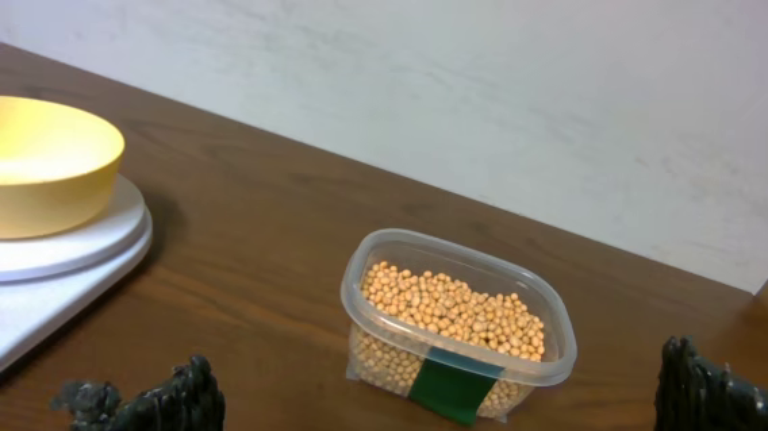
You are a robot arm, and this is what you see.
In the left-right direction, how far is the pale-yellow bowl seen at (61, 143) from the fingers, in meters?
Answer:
Best guess: 0.266 m left.
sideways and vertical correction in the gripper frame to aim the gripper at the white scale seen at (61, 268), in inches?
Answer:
Move the gripper 8.8 in left and 2.1 in down.
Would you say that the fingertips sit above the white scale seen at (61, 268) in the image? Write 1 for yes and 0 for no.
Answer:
0.
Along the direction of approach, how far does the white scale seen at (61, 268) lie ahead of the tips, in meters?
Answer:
0.158 m forward.
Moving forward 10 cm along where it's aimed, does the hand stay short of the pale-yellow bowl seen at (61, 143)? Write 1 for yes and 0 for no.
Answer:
1
